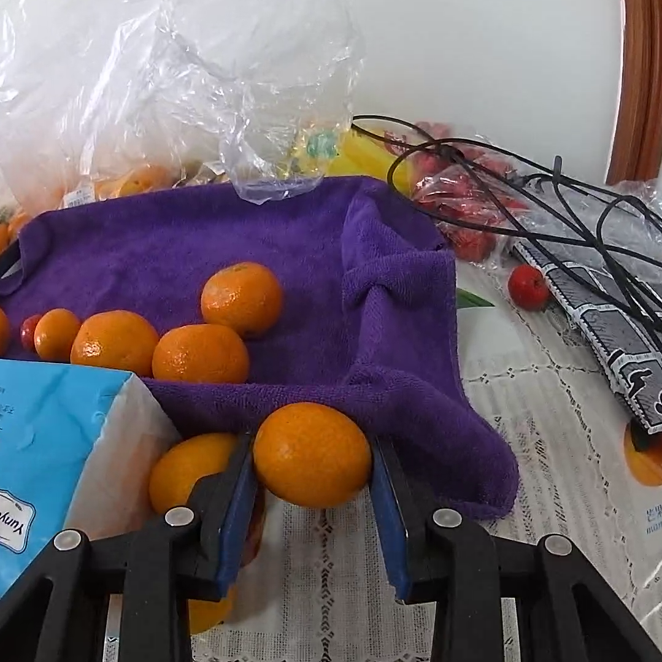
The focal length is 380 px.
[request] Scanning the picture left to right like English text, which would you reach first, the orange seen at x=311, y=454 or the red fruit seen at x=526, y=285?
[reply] The orange
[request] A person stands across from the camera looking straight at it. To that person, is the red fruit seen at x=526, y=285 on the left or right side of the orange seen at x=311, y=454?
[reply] Left
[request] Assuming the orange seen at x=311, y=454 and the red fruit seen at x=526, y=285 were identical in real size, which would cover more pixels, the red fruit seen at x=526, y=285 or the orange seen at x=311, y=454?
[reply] The orange
